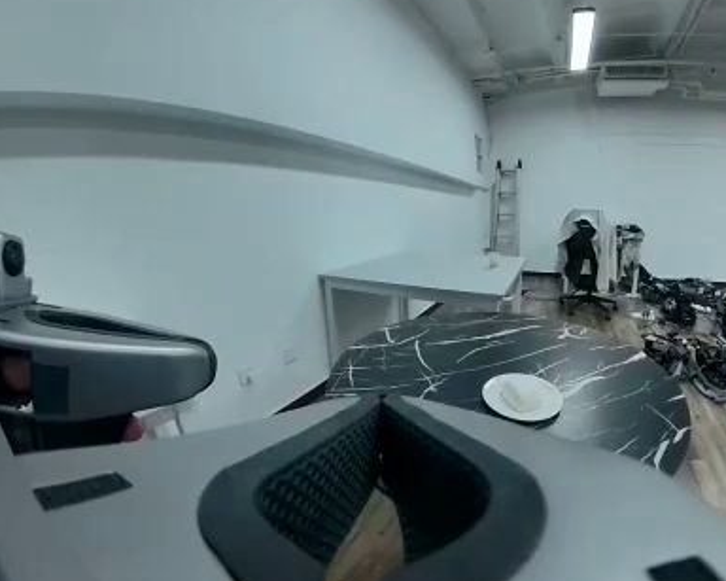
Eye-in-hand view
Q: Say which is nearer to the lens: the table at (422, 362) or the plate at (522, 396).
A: the plate
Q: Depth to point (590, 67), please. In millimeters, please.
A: 2374 millimeters
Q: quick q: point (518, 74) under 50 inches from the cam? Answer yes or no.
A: no
